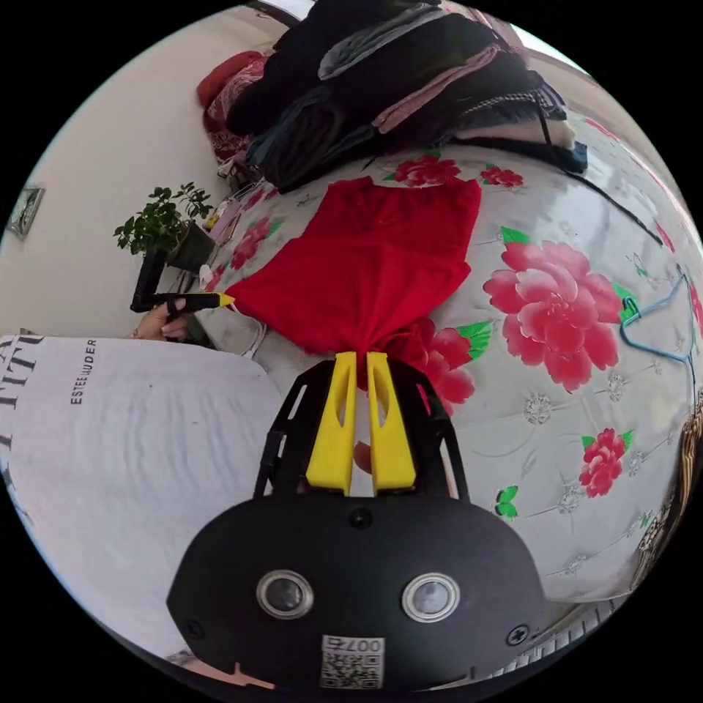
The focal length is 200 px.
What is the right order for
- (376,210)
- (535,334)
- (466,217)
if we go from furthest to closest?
(376,210)
(466,217)
(535,334)

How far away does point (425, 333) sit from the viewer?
24.1 cm

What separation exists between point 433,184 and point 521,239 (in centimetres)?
19.9

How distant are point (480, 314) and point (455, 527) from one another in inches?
9.19

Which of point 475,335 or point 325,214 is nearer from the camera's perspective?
point 475,335

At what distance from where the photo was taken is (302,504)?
0.047 metres

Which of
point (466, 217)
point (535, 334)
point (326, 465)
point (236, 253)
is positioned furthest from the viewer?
point (236, 253)

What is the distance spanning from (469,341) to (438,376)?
0.054 metres

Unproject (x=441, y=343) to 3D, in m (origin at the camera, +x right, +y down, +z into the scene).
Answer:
(0.104, -0.018, 0.229)

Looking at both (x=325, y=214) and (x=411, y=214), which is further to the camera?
(x=325, y=214)

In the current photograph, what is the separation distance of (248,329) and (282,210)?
0.395 meters

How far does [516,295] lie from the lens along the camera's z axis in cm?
19.3

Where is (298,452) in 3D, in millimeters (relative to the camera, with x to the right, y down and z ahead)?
(-19, 33, 67)

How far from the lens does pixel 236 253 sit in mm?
583

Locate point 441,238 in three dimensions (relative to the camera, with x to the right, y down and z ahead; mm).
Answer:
(124, -167, 242)

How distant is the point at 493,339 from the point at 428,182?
32.6 cm

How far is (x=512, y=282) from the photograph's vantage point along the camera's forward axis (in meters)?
0.197

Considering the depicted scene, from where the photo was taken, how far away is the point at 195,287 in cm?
71.3

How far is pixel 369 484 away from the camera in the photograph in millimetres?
225

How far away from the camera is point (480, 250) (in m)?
0.224

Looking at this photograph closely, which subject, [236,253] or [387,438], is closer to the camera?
[387,438]

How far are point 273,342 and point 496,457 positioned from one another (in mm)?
367

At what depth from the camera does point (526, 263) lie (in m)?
0.190
